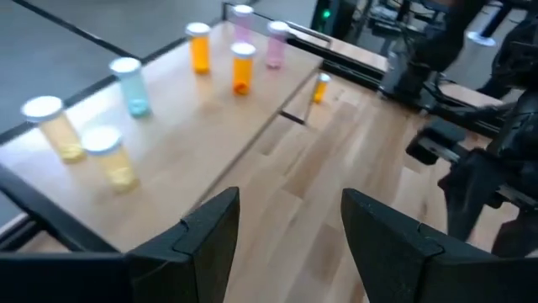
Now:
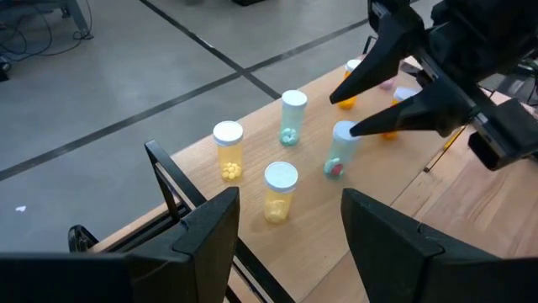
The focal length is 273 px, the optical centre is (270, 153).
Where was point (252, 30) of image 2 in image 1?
[142, 16]
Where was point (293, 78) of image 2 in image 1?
hidden
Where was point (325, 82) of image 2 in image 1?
[182, 51]
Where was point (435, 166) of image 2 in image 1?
[308, 117]
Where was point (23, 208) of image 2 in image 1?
out of view
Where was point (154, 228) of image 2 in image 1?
[11, 238]
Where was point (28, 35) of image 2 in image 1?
out of view
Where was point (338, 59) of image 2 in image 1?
hidden
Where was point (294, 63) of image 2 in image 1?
hidden
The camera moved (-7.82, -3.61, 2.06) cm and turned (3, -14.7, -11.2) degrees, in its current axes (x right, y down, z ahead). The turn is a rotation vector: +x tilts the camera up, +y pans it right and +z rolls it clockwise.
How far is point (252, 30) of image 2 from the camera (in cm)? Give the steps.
Match in image 1: (142, 16)
Lens distortion: small
Without the rotation = (142, 16) rotated by (-3, 14.7, 11.2) degrees = (246, 28)
Parallax in x = 246 - 252 = -6 px, too small to triangulate
Depth by eye: about 270.1 cm
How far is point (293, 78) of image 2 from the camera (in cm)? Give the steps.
Match in image 1: hidden, so can't triangulate
Depth by eye: about 219.1 cm
